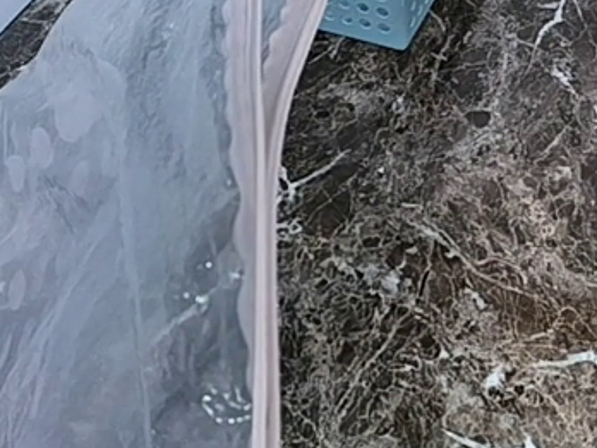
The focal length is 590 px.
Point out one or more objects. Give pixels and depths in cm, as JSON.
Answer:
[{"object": "light-blue basket", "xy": [400, 9], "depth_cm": 38.0}, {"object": "dark brown marble table", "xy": [546, 260], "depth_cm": 32.3}]

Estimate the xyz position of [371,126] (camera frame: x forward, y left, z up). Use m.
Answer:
(0.390, -0.049, 0.065)

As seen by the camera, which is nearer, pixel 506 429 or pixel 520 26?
pixel 506 429

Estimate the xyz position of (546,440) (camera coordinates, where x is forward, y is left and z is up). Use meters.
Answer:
(0.273, -0.130, -0.110)

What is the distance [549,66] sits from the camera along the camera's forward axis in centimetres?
39.5

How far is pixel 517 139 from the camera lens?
1.206 feet

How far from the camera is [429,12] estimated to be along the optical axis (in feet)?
1.44

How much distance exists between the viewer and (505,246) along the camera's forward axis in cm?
33.2

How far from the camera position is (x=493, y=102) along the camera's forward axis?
38.6cm

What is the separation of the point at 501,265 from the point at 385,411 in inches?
4.23

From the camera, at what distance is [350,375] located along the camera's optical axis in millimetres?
308

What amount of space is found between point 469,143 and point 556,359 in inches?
5.90

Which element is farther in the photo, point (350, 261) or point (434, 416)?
point (350, 261)

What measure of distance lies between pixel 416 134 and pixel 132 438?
256mm

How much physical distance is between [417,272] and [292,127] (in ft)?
0.44

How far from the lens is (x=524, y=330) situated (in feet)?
1.00

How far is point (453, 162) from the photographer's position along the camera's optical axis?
0.37 metres
